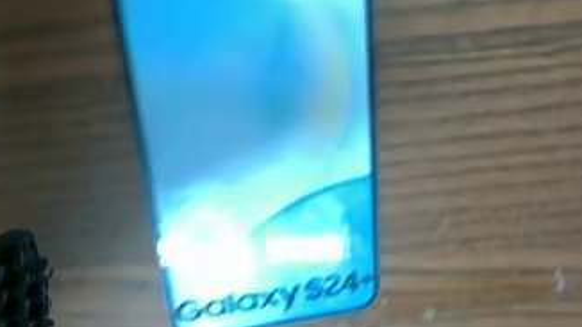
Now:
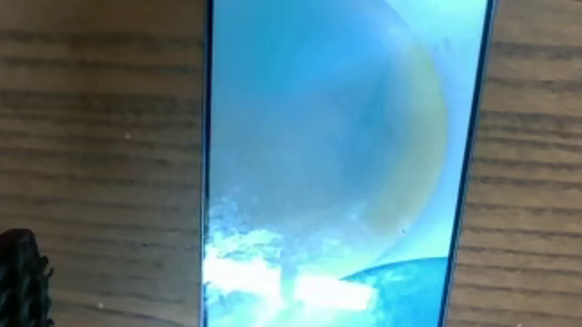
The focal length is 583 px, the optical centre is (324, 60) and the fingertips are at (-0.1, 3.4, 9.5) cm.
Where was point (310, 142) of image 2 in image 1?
[232, 95]
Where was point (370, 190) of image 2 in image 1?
[292, 129]
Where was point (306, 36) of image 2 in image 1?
out of view
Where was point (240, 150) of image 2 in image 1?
[171, 117]
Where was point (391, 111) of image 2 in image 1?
[297, 56]
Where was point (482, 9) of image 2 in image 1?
out of view
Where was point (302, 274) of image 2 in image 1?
[244, 214]
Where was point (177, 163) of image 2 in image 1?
[112, 135]
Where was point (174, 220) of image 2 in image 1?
[119, 188]
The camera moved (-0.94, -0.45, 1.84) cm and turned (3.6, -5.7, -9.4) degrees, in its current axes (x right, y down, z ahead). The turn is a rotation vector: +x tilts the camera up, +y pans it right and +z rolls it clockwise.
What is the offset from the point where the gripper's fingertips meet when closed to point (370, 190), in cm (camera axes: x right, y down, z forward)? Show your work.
Match in image 1: (292, 129)
Lens distortion: small
Without the rotation = (292, 129) rotated by (-3.6, 5.7, 9.4) degrees = (336, 165)
Disparity in x = 336 − 370 = -34 px
Pixels from centre = 336 − 324 = 12 px
Depth = (focal length × move right − pixels from centre × move ahead) / disparity = (583 × (-0.94) − 12 × 1.84) / (-34) = (-548.02 − 22.08) / (-34) = -570.1 / (-34) = 16.8 cm
Right of the camera = (x − centre x) × depth / focal length = (370 − 324) × 16.8 / 583 = 1.3 cm
Down from the camera = (y − centre y) × depth / focal length = (190 − 60) × 16.8 / 583 = 3.7 cm
From the fingertips = (right, down, depth) − fingertips = (1.3, 3.7, 16.8) − (-0.1, 3.4, 9.5) = (1.4, 0.3, 7.3) cm
If I closed now, would that point be between the fingertips? no
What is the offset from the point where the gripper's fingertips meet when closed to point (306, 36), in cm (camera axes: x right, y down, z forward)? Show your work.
Match in image 1: out of view, so can't triangulate
Depth by eye ≈ 15.1 cm
Right of the camera = (x − centre x) × depth / focal length = (306 − 324) × 15.1 / 583 = -0.5 cm
Down from the camera = (y − centre y) × depth / focal length = (36 − 60) × 15.1 / 583 = -0.6 cm
From the fingertips = (right, down, depth) − fingertips = (-0.5, -0.6, 15.1) − (-0.1, 3.4, 9.5) = (-0.4, -4.0, 5.6) cm
If I closed now, would that point be between the fingertips? no
